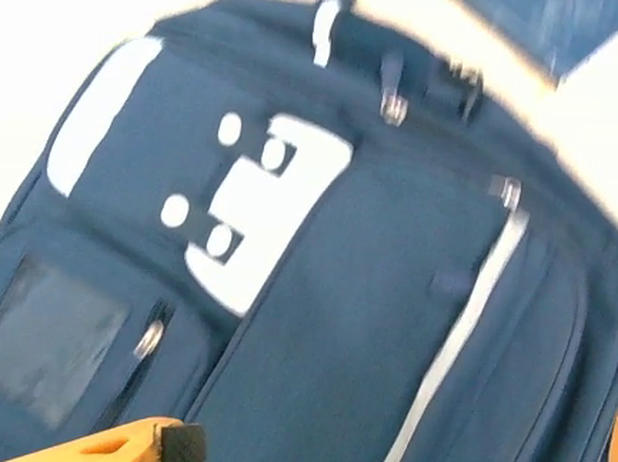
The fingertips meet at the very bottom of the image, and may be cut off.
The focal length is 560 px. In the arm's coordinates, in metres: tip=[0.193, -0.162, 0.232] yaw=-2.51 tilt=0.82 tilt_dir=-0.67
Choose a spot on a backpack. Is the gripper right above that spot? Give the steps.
Backpack: pixel (283, 235)
Spot straight below the gripper: (501, 431)
Offset right in the image ≈ -0.112 m
Offset up in the image ≈ 0.099 m
Image right, in the arm's axes = (cos(yaw), sin(yaw)) = (cos(-2.51), sin(-2.51)) = (-0.807, -0.590)
Image up, in the arm's axes = (-sin(yaw), cos(yaw)) = (0.590, -0.807)
Move = offset right × image right + offset up × image up = -0.112 × (-0.807, -0.590) + 0.099 × (0.590, -0.807) = (0.149, -0.014) m
New position = tip + move = (0.193, -0.162) + (0.149, -0.014) = (0.342, -0.176) m
Length of the move = √(0.149² + (-0.014)²) = 0.150 m
Lined up (within 0.02 m)? 0.150 ≥ 0.02, so no
